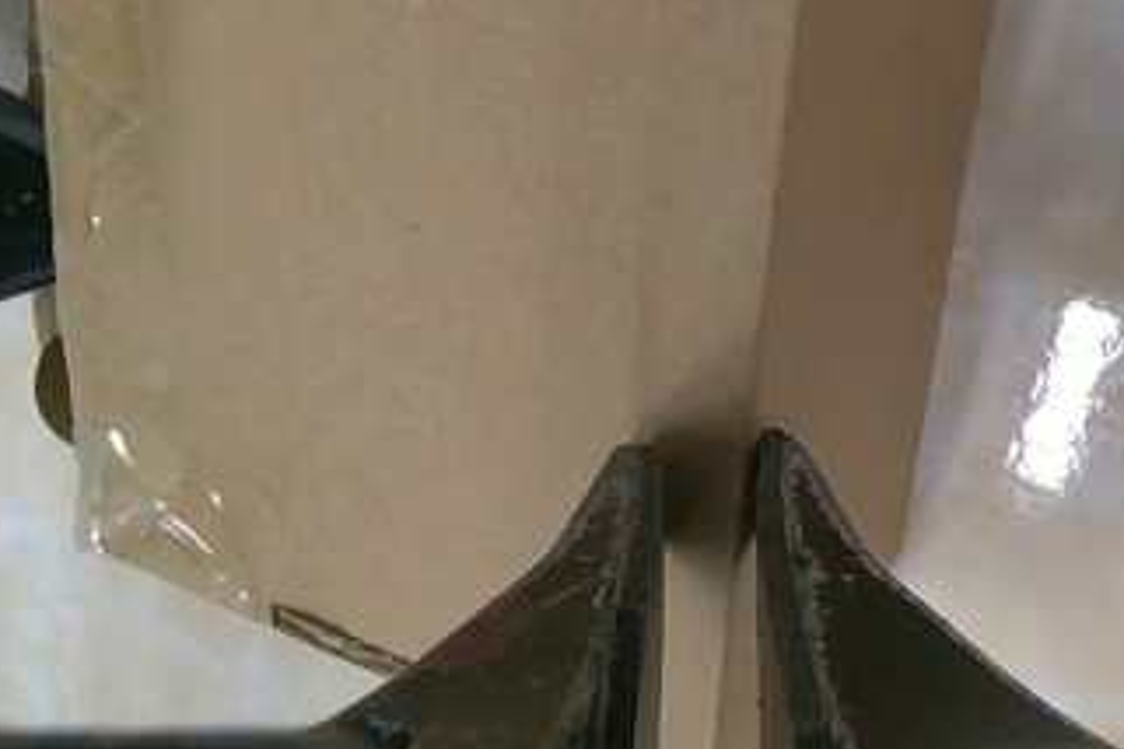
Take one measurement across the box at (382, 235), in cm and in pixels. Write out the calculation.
Actual size ≈ 11.6 cm
Edges: (52, 184), (938, 322)
Size in pixels = √((938 − 52)² + (322 − 184)²) = 897 px
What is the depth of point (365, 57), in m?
0.14
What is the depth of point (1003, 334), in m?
0.19
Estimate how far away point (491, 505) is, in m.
0.16
